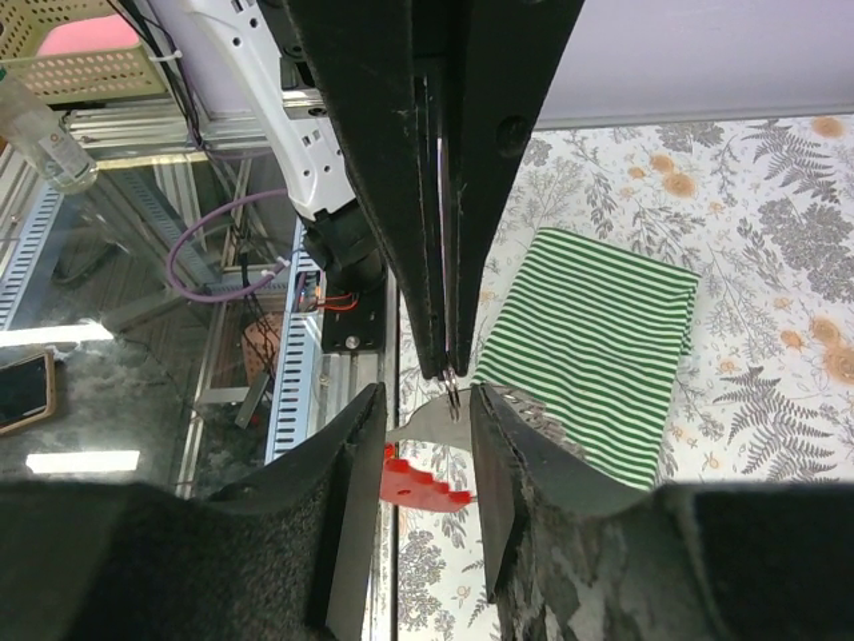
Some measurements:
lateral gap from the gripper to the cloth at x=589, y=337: right by 167mm
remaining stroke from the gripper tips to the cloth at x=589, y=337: 268mm
